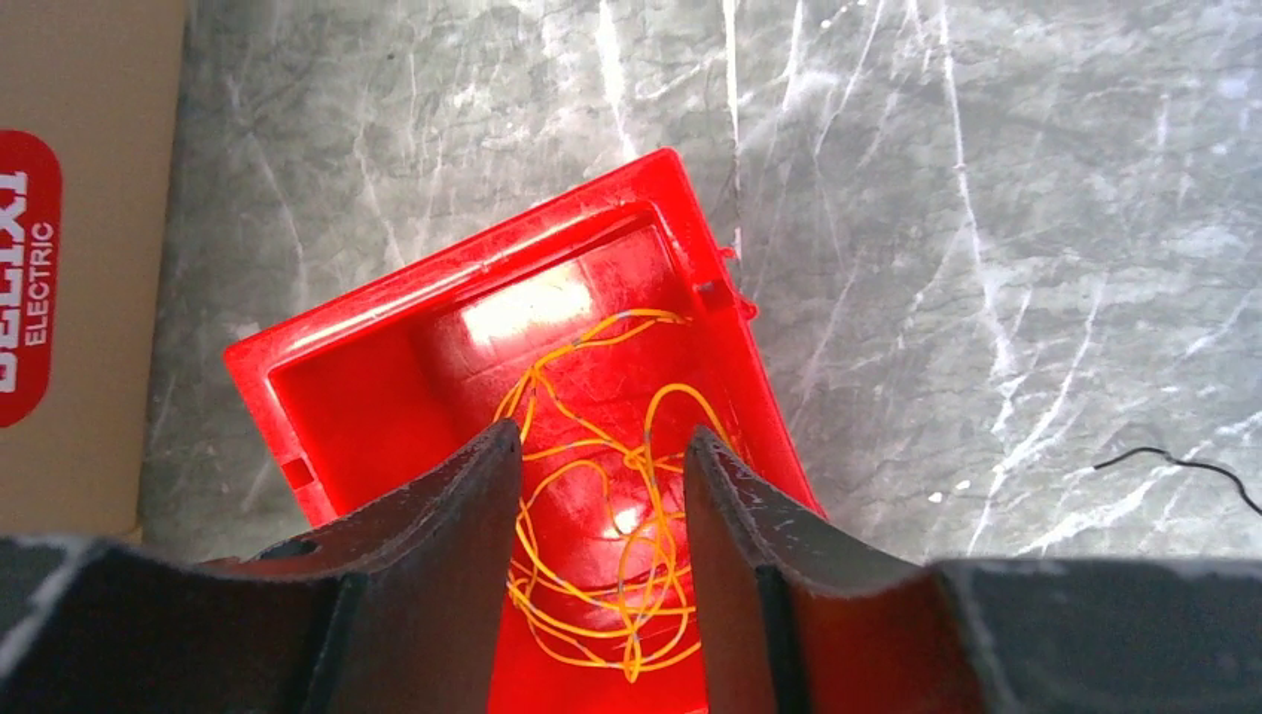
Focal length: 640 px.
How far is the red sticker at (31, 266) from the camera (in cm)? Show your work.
True size ≈ 7.6 cm
Opposite edges: (31, 136), (31, 411)
Size in pixels = 411 - 136 = 275 px
Depth = focal length × true size / size in pixels = 640 × 7.6 / 275 = 17.7 cm
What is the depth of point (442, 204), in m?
0.223
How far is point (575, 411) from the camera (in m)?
0.228
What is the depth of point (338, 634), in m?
0.066
